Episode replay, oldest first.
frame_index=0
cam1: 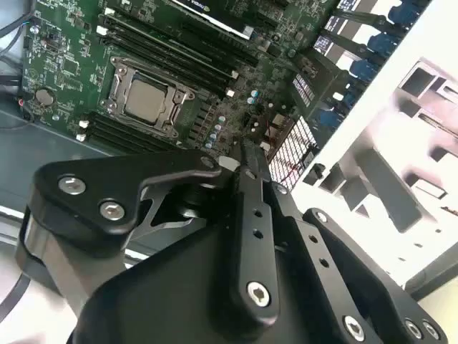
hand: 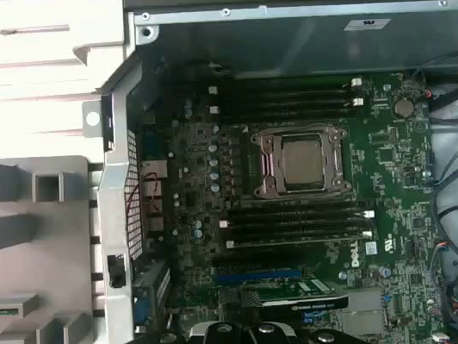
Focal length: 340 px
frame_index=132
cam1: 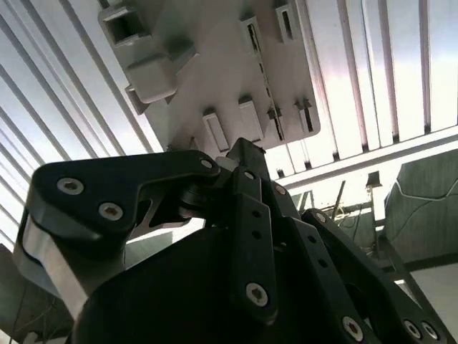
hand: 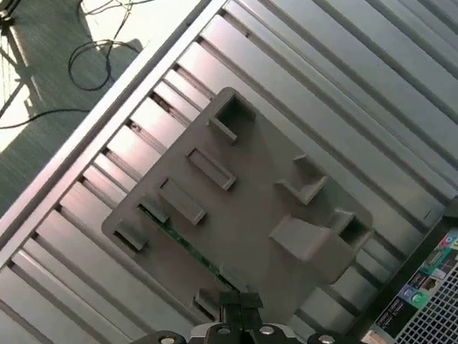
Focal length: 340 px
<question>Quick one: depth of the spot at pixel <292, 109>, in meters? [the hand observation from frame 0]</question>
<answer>About 0.363 meters</answer>
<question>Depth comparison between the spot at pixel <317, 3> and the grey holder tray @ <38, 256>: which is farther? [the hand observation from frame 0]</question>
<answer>The grey holder tray @ <38, 256></answer>
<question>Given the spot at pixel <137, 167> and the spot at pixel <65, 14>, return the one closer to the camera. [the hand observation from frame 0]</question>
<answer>The spot at pixel <137, 167></answer>
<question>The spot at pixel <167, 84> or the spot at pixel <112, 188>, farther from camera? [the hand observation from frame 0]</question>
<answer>The spot at pixel <167, 84></answer>
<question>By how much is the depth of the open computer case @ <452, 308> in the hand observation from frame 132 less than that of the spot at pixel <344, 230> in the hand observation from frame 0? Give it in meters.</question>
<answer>0.064 meters</answer>
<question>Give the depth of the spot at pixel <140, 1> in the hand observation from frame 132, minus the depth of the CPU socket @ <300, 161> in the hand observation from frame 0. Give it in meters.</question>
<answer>0.839 meters</answer>
